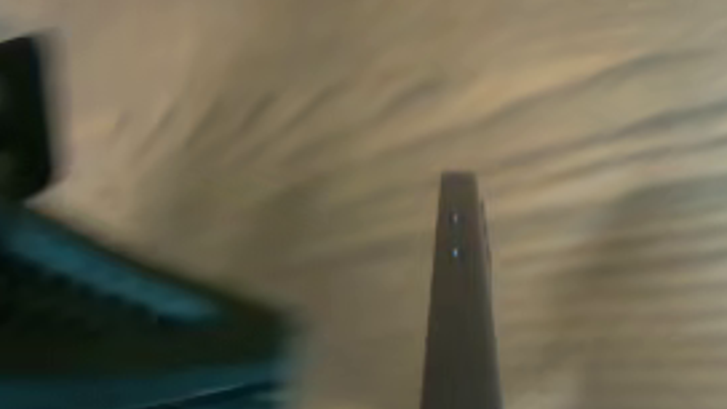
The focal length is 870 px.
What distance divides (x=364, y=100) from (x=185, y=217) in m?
0.104

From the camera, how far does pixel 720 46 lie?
9.41 inches

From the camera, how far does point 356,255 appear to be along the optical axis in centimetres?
31.7

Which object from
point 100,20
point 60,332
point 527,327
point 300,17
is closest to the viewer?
point 60,332

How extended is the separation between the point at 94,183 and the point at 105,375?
12.11 inches

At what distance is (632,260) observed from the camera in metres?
0.246

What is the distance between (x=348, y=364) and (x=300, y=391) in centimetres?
2.5

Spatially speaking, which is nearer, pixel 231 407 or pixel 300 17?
pixel 231 407

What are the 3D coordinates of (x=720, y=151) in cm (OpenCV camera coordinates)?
(10.0, -1.5, 23.4)

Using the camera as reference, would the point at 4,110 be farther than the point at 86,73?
No

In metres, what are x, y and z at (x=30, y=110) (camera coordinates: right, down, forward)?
(-0.079, -0.022, 0.227)

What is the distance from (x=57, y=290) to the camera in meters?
0.157

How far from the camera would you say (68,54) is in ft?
1.501

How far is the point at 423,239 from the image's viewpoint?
29.7 centimetres

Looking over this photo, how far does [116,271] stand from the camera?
15.5 cm

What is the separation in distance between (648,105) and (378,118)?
0.103 metres

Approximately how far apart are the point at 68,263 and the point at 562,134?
16.1 centimetres

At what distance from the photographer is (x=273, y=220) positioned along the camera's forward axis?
34.8 centimetres

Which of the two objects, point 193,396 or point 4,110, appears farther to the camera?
point 4,110

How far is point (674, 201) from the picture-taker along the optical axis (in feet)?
0.790

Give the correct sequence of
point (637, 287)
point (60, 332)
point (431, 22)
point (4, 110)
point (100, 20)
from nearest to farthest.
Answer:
1. point (60, 332)
2. point (4, 110)
3. point (637, 287)
4. point (431, 22)
5. point (100, 20)

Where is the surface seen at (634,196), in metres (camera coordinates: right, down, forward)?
(0.080, -0.003, 0.249)

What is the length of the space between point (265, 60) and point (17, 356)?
24.5cm
